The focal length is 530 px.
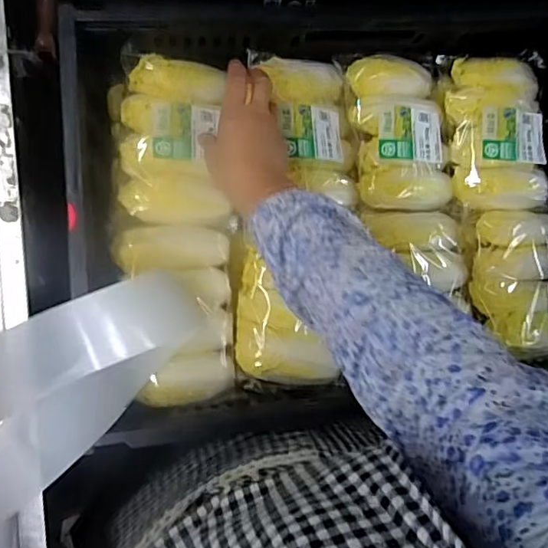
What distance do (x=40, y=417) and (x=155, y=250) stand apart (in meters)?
0.18

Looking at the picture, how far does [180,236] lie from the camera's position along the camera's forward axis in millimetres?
540

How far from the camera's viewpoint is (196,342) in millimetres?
541

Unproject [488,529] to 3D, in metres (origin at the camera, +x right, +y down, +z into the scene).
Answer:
(0.099, 0.116, 0.254)

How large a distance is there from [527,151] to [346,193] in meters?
0.22

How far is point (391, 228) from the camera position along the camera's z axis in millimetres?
568

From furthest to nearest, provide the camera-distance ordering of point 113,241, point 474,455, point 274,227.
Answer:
point 113,241 > point 274,227 > point 474,455

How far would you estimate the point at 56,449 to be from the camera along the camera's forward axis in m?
0.44

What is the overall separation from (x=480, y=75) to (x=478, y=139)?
2.99 inches

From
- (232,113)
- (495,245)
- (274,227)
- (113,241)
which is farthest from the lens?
(495,245)

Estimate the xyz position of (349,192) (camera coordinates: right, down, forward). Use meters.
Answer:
(0.083, -0.092, 0.577)

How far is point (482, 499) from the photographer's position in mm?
262

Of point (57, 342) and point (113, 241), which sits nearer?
point (57, 342)

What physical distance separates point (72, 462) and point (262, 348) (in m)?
0.20

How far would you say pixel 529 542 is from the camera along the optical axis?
234 millimetres

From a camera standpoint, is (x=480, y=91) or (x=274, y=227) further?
(x=480, y=91)

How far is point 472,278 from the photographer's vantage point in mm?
598

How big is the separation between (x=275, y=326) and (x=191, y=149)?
20.1 centimetres

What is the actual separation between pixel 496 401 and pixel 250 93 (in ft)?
1.07

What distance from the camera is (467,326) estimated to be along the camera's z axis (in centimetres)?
34.7

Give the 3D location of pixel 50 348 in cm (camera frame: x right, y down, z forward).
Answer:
(-18.2, 5.9, 44.2)

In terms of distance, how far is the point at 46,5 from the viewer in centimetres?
48.4
